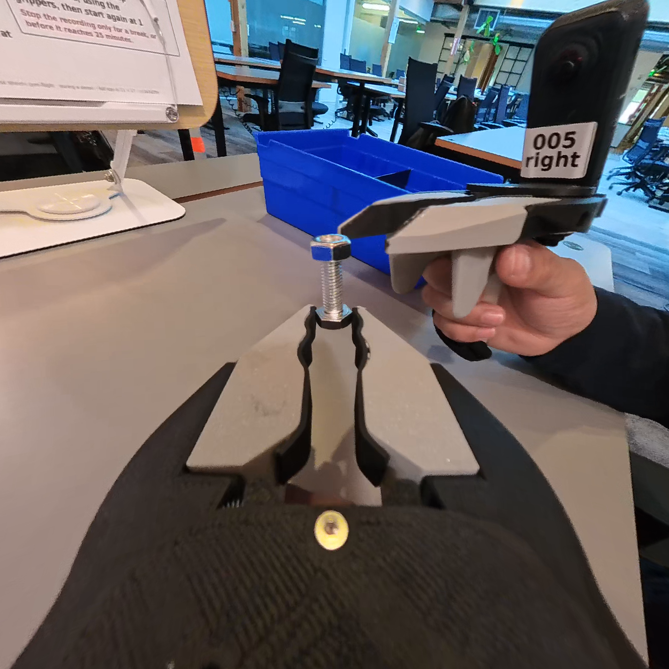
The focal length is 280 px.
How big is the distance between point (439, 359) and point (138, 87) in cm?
39.4

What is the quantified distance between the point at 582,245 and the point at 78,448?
773 millimetres

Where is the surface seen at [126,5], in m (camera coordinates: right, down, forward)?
(-0.187, -0.295, 0.252)

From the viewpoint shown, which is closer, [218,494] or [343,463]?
[218,494]

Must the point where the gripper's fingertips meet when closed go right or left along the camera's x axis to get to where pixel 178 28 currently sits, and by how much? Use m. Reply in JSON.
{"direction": "left", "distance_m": 0.159}

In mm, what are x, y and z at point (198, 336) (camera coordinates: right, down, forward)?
(-117, 1, 242)

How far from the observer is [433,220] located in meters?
0.12

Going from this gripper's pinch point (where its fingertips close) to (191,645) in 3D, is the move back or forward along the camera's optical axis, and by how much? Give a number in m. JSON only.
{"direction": "back", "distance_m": 0.115}

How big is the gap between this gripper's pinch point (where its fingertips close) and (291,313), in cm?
13.4

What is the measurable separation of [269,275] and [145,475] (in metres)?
0.28

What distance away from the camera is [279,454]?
0.07 m

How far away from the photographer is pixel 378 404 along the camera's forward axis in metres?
0.08

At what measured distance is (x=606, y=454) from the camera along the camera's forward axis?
215 mm

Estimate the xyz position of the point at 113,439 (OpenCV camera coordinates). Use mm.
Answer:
(-136, 65, 172)

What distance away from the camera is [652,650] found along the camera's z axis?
0.746 feet

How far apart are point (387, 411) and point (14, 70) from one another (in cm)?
37.3

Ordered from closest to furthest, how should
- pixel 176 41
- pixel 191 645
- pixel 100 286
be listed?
1. pixel 191 645
2. pixel 100 286
3. pixel 176 41

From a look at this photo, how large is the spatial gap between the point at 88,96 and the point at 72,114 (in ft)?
0.09

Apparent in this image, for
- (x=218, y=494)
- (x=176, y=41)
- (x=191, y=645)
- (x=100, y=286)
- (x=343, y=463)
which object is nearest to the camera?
(x=191, y=645)

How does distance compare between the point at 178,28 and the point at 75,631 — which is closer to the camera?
the point at 75,631

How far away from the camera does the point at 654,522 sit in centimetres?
35.0

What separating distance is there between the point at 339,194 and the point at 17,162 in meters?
1.51

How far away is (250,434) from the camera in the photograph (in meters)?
0.07

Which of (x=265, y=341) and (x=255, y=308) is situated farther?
(x=255, y=308)

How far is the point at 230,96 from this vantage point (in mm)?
4480

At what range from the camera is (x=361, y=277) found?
1.135 feet

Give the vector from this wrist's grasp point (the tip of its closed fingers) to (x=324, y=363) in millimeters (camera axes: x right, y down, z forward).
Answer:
(-8, 40, 87)
